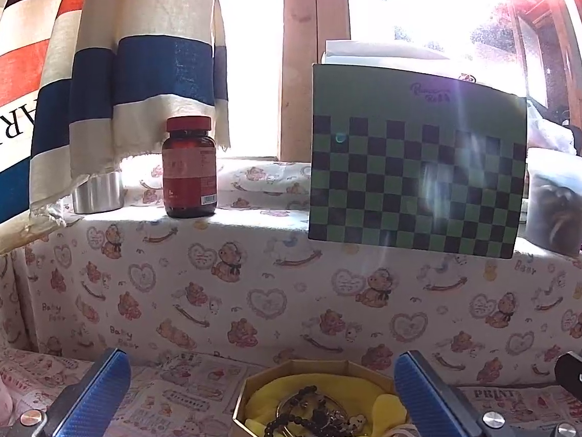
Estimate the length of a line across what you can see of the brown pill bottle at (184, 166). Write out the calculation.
True size ≈ 5.3 cm
Edge pixels: (163, 167), (216, 166)
Apparent size = √((216 − 163)² + (167 − 166)²) = 53 px
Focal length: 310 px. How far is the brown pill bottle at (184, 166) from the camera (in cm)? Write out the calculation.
Distance = focal length × true size ÷ apparent size = 310 × 5.3 ÷ 53 = 31.0 cm
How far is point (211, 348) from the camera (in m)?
0.315
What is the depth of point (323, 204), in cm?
22.3
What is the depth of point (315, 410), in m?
0.224
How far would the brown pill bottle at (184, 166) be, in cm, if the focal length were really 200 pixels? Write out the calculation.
Distance = focal length × true size ÷ apparent size = 200 × 5.3 ÷ 53 = 20.0 cm
